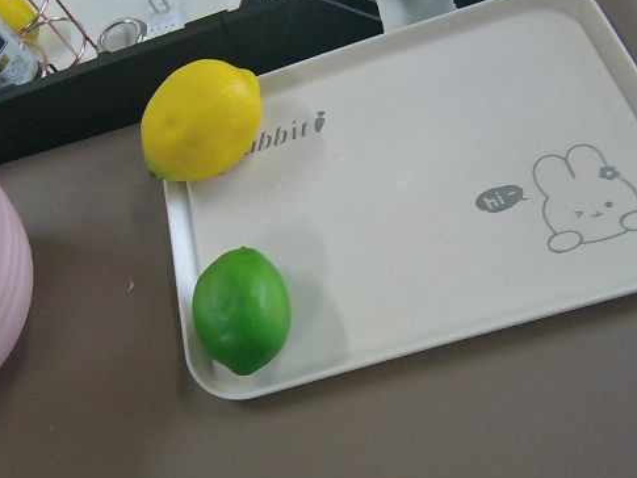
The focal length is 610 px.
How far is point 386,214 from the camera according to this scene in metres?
0.38

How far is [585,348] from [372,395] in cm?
11.6

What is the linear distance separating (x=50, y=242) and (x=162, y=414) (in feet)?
0.52

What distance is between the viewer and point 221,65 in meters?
0.39

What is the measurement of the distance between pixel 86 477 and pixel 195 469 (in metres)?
0.07

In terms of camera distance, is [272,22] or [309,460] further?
[272,22]

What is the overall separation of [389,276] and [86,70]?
0.26 metres

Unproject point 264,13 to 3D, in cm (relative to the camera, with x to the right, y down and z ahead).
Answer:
(-3.7, -15.3, 41.9)

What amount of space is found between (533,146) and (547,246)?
68 millimetres

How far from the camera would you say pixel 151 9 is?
0.60 meters

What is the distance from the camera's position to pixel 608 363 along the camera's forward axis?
0.32 m

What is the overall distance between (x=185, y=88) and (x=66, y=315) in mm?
169

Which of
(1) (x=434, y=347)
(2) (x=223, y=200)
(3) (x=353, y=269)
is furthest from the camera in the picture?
(2) (x=223, y=200)

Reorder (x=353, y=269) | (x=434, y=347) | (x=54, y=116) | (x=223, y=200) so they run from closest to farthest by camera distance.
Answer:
(x=434, y=347) → (x=353, y=269) → (x=223, y=200) → (x=54, y=116)

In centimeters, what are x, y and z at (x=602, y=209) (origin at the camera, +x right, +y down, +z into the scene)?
(16.3, -1.7, 34.9)

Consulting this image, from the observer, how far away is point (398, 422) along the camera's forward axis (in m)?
0.33

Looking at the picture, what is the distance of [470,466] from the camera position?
0.31 m

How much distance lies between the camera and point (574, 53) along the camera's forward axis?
39.9 cm

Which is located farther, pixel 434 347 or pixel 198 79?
pixel 198 79

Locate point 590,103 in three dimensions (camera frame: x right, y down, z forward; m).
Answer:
(0.170, -0.085, 0.381)

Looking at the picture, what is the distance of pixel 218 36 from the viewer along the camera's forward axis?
427mm

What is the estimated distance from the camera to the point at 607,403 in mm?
307

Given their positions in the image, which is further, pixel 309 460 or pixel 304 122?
pixel 304 122
